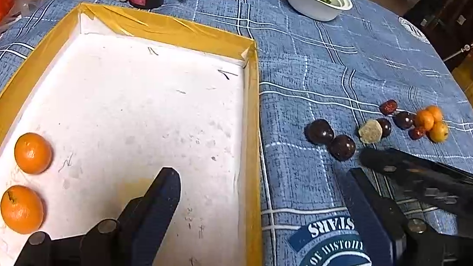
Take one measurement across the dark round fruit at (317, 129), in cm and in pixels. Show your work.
Physical span: about 2.9 cm
Edge pixels: (312, 121), (326, 145)
Span in pixels = sqrt((326 - 312)^2 + (145 - 121)^2) = 28 px
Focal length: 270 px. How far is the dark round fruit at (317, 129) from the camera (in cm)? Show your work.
Distance from the camera = focal length * physical span / span in pixels = 270 * 2.9 / 28 = 28.0 cm
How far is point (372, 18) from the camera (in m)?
0.61
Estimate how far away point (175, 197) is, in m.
0.10
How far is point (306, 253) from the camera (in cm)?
19.2
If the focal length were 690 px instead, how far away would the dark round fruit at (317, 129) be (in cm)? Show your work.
Distance from the camera = focal length * physical span / span in pixels = 690 * 2.9 / 28 = 71.5 cm
